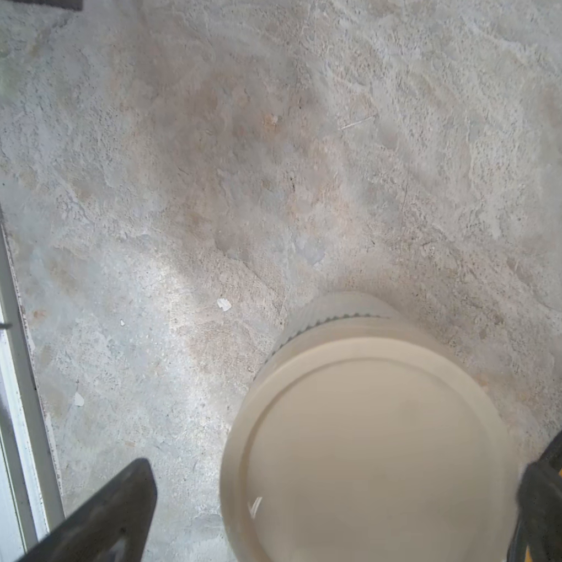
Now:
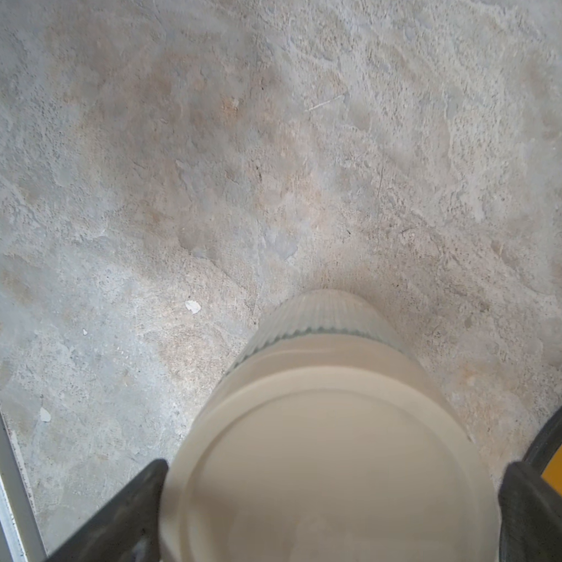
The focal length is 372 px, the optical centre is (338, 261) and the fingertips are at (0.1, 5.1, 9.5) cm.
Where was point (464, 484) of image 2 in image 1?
[493, 463]
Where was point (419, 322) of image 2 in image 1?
[436, 331]
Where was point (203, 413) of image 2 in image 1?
[255, 383]
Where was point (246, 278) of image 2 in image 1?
[275, 280]
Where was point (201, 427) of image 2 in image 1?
[254, 396]
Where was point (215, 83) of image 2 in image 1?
[257, 101]
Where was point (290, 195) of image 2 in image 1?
[320, 205]
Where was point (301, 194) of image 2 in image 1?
[331, 205]
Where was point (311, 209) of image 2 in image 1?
[339, 219]
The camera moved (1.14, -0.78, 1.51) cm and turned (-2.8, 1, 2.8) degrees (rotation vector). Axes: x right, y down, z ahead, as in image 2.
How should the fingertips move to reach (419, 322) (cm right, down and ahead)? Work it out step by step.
Match in image 1: (436, 331)
Lens distortion: small
Corrected for the turn = (436, 331) rotated by (2.8, -1, -2.8) degrees = (431, 307)
Parallax in y = 307 − 322 = -15 px
Pixels from centre = 307 − 261 = 46 px
Depth = (focal length × move down − pixels from centre × move ahead) / parallax = (372 × (-0.78) − 46 × 1.51) / (-15) = (-290.16 − 69.46) / (-15) = -359.62 / (-15) = 24.0 cm
Right of the camera ≈ 5.2 cm
Down from the camera ≈ 3.6 cm
Offset = (right, down, depth) − fingertips = (5.2, 3.6, 24.0) − (0.1, 5.1, 9.5) = (5.1, -1.5, 14.5) cm
If I closed now, would that point be between the fingertips? no
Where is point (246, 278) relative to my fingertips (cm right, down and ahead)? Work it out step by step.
Match in image 1: (275, 280)
Lens distortion: small
Corrected for the turn = (275, 280) rotated by (2.8, -1, -2.8) degrees = (269, 265)
Parallax in x = 269 − 246 = 23 px
Pixels from centre = 269 − 338 = -69 px
Depth = (focal length × move right − pixels from centre × move ahead) / parallax = (372 × 1.14 − (-69) × 1.51) / 23 = (424.08 − (-104.19)) / 23 = 528.27 / 23 = 23.0 cm
Right of the camera ≈ -5.7 cm
Down from the camera ≈ 0.9 cm
Offset = (right, down, depth) − fingertips = (-5.7, 0.9, 23.0) − (0.1, 5.1, 9.5) = (-5.8, -4.2, 13.5) cm
If I closed now, would that point be between the fingertips? no
